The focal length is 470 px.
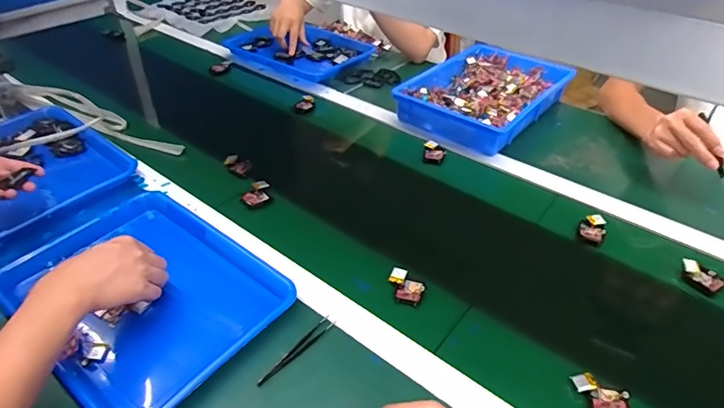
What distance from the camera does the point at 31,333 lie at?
428 millimetres

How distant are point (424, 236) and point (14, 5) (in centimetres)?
161.4

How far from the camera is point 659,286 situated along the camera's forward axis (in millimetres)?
1071

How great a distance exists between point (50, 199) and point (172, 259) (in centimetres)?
25.2

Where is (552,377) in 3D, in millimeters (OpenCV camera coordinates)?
(212, 192, 516)

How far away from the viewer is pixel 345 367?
52.7 centimetres

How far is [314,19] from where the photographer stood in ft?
4.500

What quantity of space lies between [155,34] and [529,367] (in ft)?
4.156

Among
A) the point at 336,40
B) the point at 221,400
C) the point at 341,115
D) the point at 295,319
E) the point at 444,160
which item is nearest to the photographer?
the point at 221,400

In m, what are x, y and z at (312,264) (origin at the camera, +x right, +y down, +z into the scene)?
(-0.074, 0.090, 0.688)

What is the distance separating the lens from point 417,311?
584mm

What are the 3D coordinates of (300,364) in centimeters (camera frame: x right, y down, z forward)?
(-7.0, 18.2, 52.3)

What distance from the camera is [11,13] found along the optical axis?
1644 millimetres

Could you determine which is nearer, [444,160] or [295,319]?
[295,319]

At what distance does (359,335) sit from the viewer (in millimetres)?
569

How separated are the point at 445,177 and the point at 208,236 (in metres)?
0.406

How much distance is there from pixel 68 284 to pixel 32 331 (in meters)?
0.055

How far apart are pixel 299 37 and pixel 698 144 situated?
2.679 feet

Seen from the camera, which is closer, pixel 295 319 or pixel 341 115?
pixel 295 319

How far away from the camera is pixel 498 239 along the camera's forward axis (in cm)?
121.9

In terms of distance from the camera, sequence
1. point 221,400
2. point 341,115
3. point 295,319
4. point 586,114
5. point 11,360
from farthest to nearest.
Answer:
point 341,115, point 586,114, point 295,319, point 221,400, point 11,360

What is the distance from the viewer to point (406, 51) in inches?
44.06

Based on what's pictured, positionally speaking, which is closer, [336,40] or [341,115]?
[341,115]
